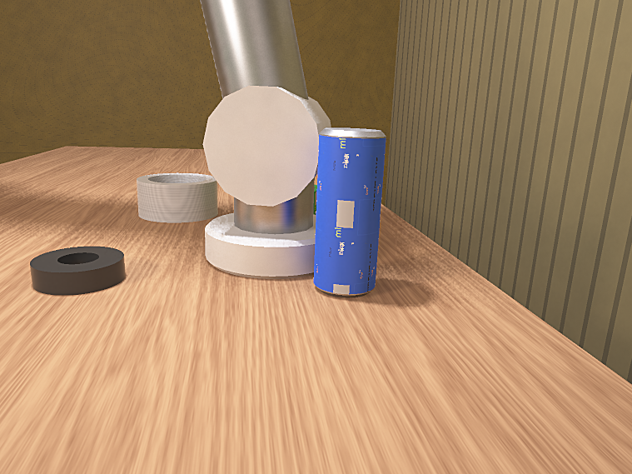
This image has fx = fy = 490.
Input: Where along the depth axis is the can seen at <348, 210>, counting from the camera? Use a full sentence.
Output: The can seen at <348, 210> has a depth from the camera of 14.8 inches.
Input: Does the spot at <292, 241> sit beyond the 10 inches mark from the camera? Reply YES or NO.
Output: YES
Input: Range to the spot at <272, 141>? Use a full sentence.
Output: The spot at <272, 141> is at a depth of 16.1 inches.
Input: From the camera, how far is the spot at <73, 289>? Use a full sentence.
Output: The distance between the lens and the spot at <73, 289> is 15.1 inches.
Input: what depth is the spot at <121, 204> at
Use a full sentence.
Output: The z-distance from the camera to the spot at <121, 204> is 27.9 inches.
Input: Give me the depth of the spot at <193, 356>. Use a full sentence.
Output: From the viewpoint of this photo, the spot at <193, 356> is 11.8 inches away.
Input: How far back from the lens is the spot at <181, 292>? Use a full sentence.
Output: The depth at the spot at <181, 292> is 15.6 inches.
Input: How far back from the lens is the spot at <367, 255>? Use a full sentence.
Output: The spot at <367, 255> appears at a camera distance of 15.4 inches.
